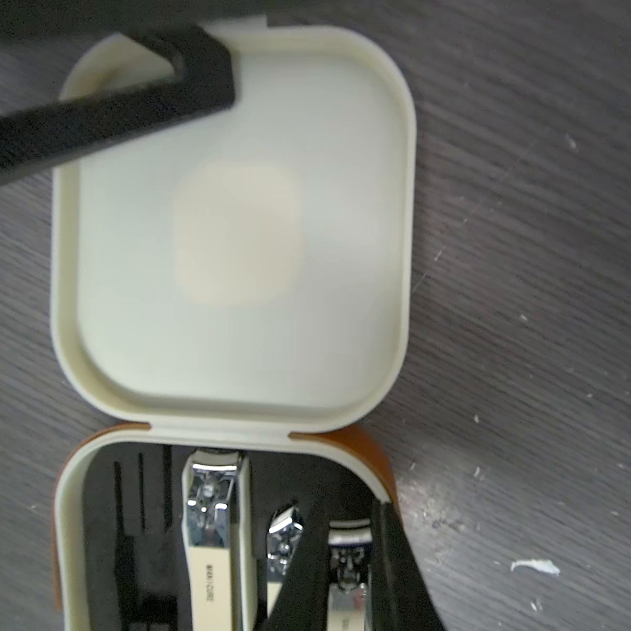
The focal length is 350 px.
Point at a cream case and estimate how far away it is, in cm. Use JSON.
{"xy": [232, 229], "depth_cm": 10.3}
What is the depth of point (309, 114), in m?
0.100
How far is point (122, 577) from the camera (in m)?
0.117
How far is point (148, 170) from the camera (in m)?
0.102
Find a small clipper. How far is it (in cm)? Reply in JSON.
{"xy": [211, 469], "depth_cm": 10.3}
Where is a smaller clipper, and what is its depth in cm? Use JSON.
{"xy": [351, 540], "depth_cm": 8.2}
